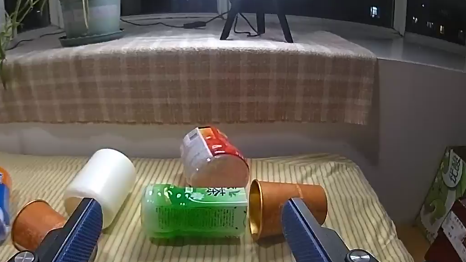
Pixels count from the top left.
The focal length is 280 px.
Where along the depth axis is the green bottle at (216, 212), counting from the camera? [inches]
11.3 inches.
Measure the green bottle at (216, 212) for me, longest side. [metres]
0.112 metres.
